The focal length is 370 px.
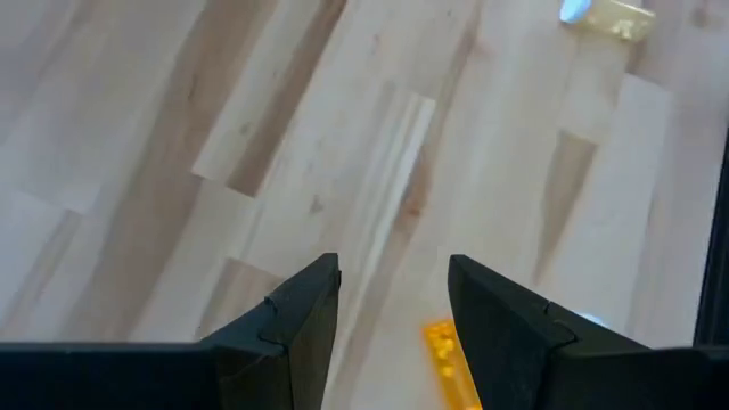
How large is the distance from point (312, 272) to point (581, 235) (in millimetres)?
236

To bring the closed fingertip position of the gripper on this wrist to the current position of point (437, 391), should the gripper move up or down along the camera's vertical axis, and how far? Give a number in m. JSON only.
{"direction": "down", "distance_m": 0.094}

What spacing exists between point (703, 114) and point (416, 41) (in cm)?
23.7

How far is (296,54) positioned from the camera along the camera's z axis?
9.93 inches

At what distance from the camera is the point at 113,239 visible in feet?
0.710

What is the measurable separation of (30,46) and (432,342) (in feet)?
1.024

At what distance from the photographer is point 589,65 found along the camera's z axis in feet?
0.931

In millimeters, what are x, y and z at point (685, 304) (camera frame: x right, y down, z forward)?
(227, 69, 260)

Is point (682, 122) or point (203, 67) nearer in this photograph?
point (203, 67)

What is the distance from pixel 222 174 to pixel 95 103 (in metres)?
0.091

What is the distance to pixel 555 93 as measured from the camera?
27.5 centimetres

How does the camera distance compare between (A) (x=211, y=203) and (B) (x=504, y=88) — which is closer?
(A) (x=211, y=203)

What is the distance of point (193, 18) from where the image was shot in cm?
24.7

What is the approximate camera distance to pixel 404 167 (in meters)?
0.249

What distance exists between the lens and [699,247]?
0.270 meters

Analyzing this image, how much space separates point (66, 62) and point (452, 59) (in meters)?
0.255

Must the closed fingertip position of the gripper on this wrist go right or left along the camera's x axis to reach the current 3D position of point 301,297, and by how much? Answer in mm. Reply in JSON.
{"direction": "left", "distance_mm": 23}

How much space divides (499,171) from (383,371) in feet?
0.506

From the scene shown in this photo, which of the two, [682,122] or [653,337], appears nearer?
[653,337]

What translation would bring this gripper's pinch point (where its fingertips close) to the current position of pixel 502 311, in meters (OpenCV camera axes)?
(0.017, 0.002, -0.036)

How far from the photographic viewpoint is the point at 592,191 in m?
0.265

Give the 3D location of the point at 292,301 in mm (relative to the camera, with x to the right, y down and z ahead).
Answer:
(-15, 18, 73)

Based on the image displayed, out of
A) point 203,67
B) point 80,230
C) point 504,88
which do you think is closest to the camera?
point 80,230

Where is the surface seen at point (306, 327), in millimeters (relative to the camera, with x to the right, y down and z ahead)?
(-11, 21, 65)

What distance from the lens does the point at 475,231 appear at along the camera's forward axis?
24.8 centimetres

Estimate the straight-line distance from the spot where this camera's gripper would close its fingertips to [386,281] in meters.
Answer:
0.128

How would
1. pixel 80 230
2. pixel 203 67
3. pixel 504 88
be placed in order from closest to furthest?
pixel 80 230, pixel 203 67, pixel 504 88
